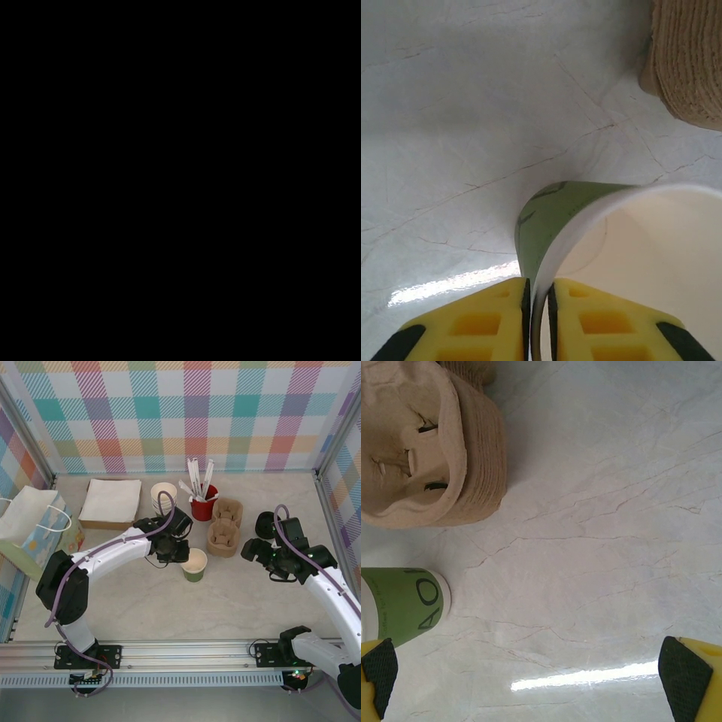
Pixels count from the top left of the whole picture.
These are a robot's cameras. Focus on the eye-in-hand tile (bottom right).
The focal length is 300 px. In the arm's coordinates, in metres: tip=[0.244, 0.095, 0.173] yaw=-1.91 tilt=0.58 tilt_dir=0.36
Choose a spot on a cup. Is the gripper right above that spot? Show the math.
Cup: at (397, 602)
Going straight down, the gripper lands at: (604, 579)
Gap right in the image ~ -0.148 m
Gap up in the image ~ -0.014 m
Image right, in the arm's axes = (cos(yaw), sin(yaw)) = (cos(-1.91), sin(-1.91)) = (-0.333, -0.943)
Image up, in the arm's axes = (-sin(yaw), cos(yaw)) = (0.943, -0.333)
Move = gap right * image right + gap up * image up = -0.148 * (-0.333, -0.943) + (-0.014) * (0.943, -0.333) = (0.036, 0.144) m
Target = tip + move = (0.244, 0.095) + (0.036, 0.144) = (0.280, 0.239) m
Distance to move = sqrt(0.036**2 + 0.144**2) = 0.148 m
Lined up (within 0.02 m)? 0.148 >= 0.02, so no
